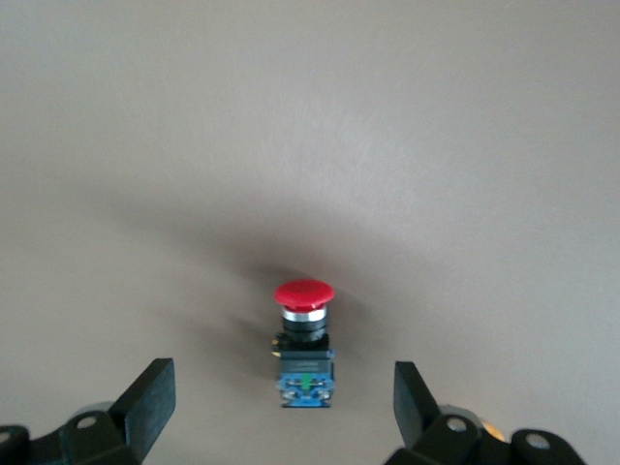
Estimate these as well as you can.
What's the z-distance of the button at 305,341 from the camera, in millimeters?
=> Looks like 240 mm.
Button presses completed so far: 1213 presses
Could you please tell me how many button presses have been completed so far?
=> So far, 1213 presses have been completed.
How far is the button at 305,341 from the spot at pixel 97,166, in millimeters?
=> I'd say 184 mm.
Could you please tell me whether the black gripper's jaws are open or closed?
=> The gripper's jaws are open.
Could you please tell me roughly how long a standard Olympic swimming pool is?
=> 50 metres
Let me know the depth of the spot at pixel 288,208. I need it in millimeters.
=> Looks like 254 mm.
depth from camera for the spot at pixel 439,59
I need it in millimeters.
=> Roughly 241 mm from the viewpoint.
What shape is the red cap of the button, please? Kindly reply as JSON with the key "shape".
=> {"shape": "round"}
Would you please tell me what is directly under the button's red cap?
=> A silver ring
